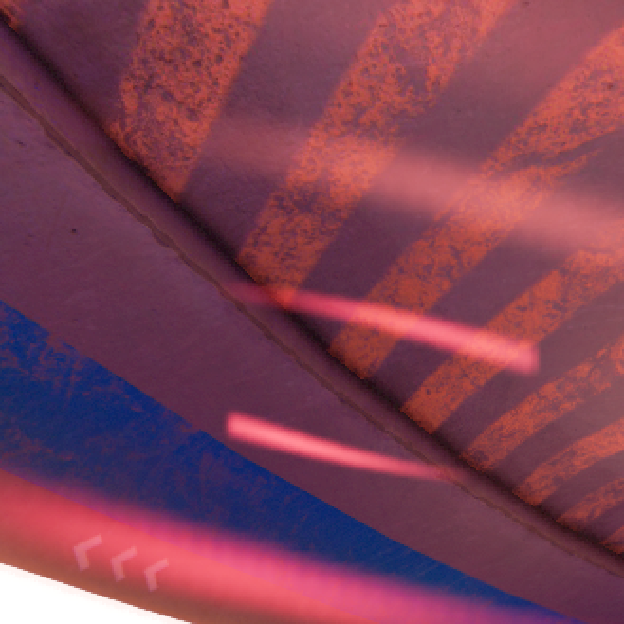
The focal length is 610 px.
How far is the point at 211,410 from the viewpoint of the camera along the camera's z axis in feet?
25.1

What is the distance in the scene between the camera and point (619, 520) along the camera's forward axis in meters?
11.7

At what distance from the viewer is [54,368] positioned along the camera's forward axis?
6727 millimetres

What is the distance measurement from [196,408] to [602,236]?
5176 mm

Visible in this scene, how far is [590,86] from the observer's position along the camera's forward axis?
5.57 m

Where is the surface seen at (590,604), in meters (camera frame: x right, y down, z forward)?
(6.34, 6.64, 12.51)

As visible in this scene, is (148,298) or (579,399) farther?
(579,399)

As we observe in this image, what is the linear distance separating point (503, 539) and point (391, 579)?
2243mm

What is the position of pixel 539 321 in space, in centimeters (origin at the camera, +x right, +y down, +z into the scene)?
(301, 16, 780)

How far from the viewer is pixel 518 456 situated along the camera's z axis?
1007 cm

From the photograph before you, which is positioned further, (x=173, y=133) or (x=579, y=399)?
(x=579, y=399)

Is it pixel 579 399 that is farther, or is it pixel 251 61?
pixel 579 399

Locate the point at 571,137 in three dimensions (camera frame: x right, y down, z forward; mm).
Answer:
(2520, -1631, 5938)

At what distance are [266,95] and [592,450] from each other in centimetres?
795

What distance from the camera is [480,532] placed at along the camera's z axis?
10407 mm

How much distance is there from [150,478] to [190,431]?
82 cm

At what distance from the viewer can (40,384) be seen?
6747 mm

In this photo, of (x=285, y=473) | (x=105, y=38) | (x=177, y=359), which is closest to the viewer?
(x=105, y=38)

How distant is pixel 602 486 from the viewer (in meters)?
10.8

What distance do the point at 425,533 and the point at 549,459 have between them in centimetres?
255

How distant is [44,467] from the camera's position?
6954mm

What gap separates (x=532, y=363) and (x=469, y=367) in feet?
2.91

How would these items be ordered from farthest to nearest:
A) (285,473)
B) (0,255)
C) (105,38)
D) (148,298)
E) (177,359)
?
(285,473) → (177,359) → (148,298) → (0,255) → (105,38)
